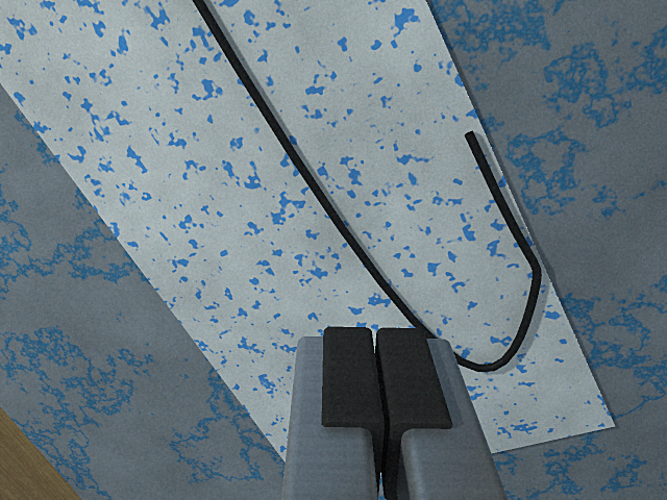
So which is further, point x=112, y=305 or point x=295, y=14?
point x=112, y=305

How much distance separates the camera from point x=119, y=102 (cm)?
approximately 25.6 centimeters

Please report the distance between the lens and point x=201, y=233. Report lengths in cm.
approximately 28.2 centimeters

Find the distance between point x=594, y=451 and the camera. Report lengths in cm.
approximately 30.0 centimeters

Point x=186, y=40: less than 50 centimeters from camera? Yes or no?
yes

Find the distance between point x=117, y=179 and the camera. Report lengths in cm.
approximately 27.7 centimeters

Estimate, in the real 3D scene, the distance from point x=119, y=102 to point x=201, y=233. Report lengths in cm.
approximately 7.7 centimeters

